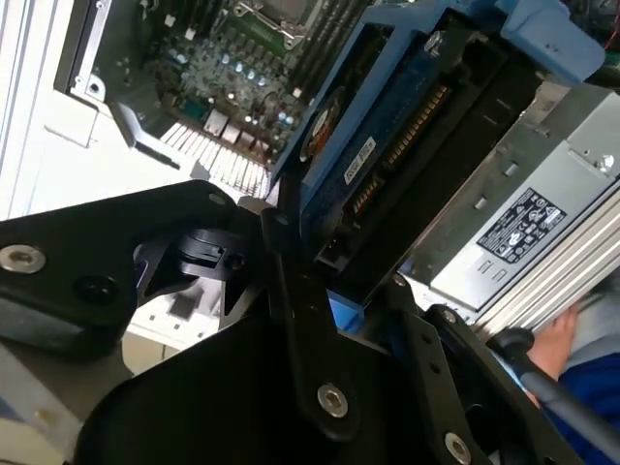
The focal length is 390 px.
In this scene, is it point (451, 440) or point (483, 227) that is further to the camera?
point (483, 227)

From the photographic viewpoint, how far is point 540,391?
1.915ft

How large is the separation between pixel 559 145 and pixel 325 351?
0.311 m

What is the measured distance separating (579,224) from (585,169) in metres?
0.054

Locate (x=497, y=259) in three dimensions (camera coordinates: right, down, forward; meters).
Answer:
(0.174, 0.026, 0.351)

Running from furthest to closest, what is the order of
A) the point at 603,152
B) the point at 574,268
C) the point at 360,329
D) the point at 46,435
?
the point at 574,268 → the point at 603,152 → the point at 360,329 → the point at 46,435

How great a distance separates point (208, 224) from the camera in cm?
10.0

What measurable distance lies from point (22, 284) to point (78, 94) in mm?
257

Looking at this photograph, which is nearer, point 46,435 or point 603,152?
point 46,435

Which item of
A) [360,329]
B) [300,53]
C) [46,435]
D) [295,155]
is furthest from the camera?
[300,53]

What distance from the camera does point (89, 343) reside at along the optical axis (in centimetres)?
6.4

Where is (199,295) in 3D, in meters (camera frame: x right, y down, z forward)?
(-0.160, 0.096, 0.563)

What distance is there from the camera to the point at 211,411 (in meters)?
0.063

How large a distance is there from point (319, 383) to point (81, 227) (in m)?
0.057

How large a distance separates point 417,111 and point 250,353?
72mm

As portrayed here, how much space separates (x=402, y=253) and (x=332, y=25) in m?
0.340

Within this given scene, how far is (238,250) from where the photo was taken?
0.108m

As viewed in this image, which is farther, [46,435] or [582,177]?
[582,177]

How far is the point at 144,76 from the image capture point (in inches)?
14.39

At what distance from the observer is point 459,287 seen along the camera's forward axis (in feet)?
1.192

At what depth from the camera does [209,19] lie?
37.4cm

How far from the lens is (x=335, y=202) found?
0.119m

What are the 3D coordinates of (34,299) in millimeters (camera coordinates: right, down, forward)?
(-44, 11, 61)
